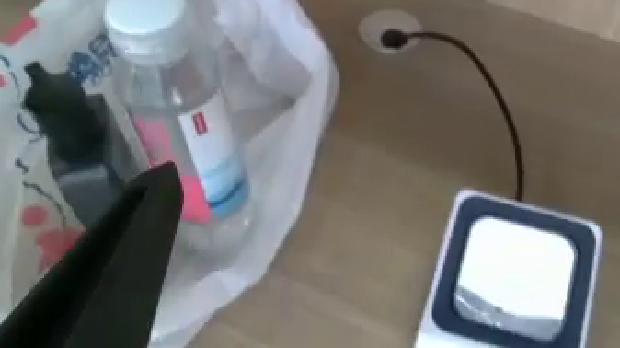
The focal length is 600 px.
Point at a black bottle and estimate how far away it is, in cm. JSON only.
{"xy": [70, 113], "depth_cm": 34.4}
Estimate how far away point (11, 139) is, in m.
0.389
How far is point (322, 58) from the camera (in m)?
0.464
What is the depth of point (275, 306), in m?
0.413
